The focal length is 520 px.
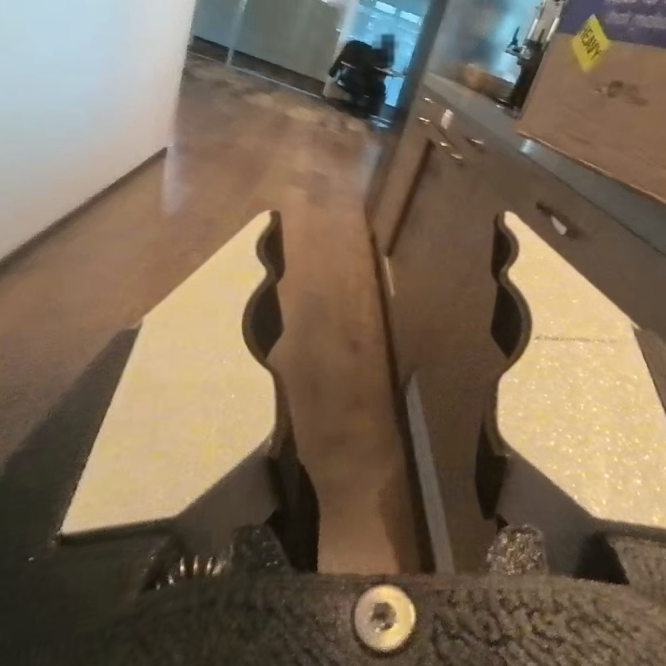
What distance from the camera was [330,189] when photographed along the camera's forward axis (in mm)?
3990

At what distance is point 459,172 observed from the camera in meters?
1.812

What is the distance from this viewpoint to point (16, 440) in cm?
142.3

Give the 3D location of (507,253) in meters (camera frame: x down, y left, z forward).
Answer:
(-0.019, -0.040, 0.112)

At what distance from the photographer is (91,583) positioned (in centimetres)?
6.5

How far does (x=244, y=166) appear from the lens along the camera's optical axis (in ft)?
12.420

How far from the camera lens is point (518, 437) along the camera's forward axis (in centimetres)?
7.3

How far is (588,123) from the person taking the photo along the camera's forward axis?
0.684 m

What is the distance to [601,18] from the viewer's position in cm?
66.1

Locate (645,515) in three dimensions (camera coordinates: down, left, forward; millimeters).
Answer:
(22, -39, 63)

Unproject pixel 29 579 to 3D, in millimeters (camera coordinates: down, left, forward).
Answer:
(26, 33, 66)

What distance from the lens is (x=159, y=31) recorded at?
2.618 meters
